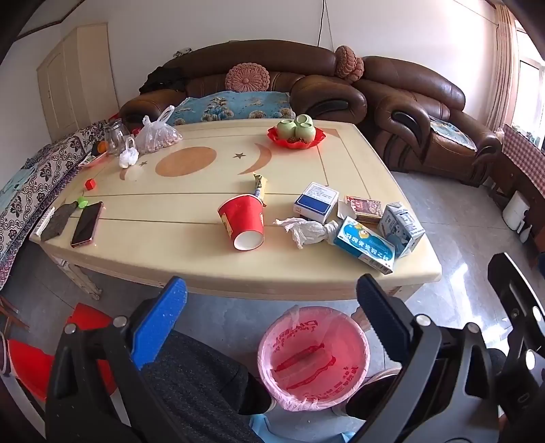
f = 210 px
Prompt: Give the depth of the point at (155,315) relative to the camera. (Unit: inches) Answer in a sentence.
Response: In camera coordinates, the point at (155,315) has a depth of 3.0in.

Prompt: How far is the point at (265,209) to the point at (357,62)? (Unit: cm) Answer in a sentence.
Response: In the real scene, the point at (265,209) and the point at (357,62) are separated by 183.8cm, point to point.

